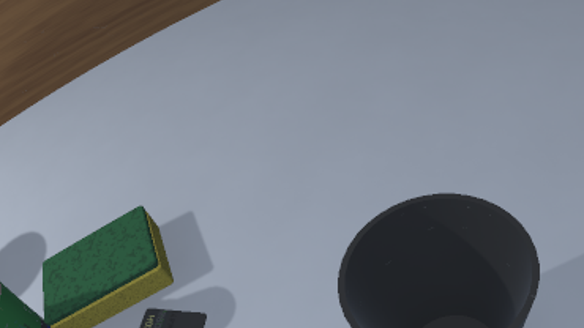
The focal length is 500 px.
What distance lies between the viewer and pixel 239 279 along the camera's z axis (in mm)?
342

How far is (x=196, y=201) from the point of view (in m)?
0.417

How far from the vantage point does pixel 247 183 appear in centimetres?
41.2

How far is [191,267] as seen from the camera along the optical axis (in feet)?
1.196

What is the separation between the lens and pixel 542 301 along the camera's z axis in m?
0.253

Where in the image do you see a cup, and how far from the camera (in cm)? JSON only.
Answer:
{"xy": [441, 292], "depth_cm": 25.4}

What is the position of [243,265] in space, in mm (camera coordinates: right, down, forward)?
(-35, 72, 350)

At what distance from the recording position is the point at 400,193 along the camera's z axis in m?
0.350

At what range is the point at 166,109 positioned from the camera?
0.546 meters

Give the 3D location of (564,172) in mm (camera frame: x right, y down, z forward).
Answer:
(190, 7, 311)

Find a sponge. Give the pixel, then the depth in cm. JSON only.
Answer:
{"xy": [104, 273], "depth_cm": 34.7}

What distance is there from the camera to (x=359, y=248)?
0.701 feet
